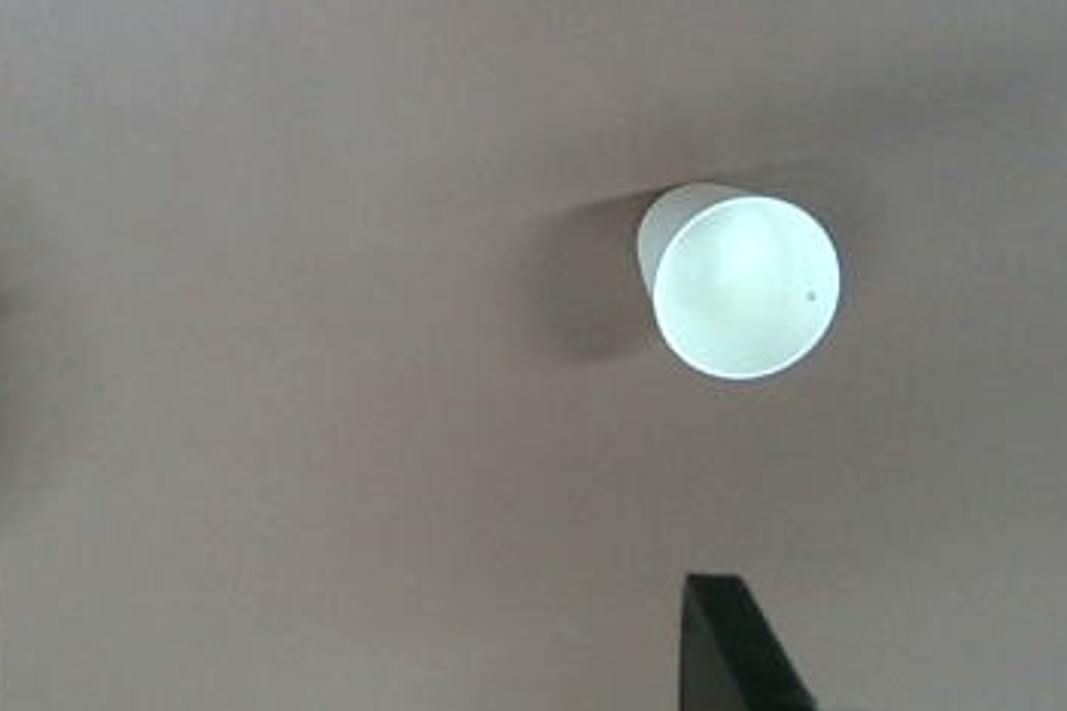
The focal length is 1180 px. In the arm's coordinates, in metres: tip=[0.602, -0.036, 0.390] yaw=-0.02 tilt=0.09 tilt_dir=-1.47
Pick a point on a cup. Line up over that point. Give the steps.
Cup: pixel (740, 268)
Going straight down, the gripper lands at: (377, 180)
Offset right in the picture: about 0.150 m
Offset up in the picture: about -0.028 m
Picture right, in the arm's axes = (cos(yaw), sin(yaw)) = (cos(-0.02), sin(-0.02)) = (1.000, -0.020)
Picture up, in the arm's axes = (-sin(yaw), cos(yaw)) = (0.020, 1.000)
Move = offset right * picture right + offset up * picture up = 0.150 * (1.000, -0.020) + (-0.028) * (0.020, 1.000) = (0.149, -0.031) m
Goal = tip + move = (0.602, -0.036) + (0.149, -0.031) = (0.751, -0.067) m
Distance to move = sqrt(0.149^2 + (-0.031)^2) = 0.152 m
Lined up before moving (within 0.02 m)? 0.152 >= 0.02, so no
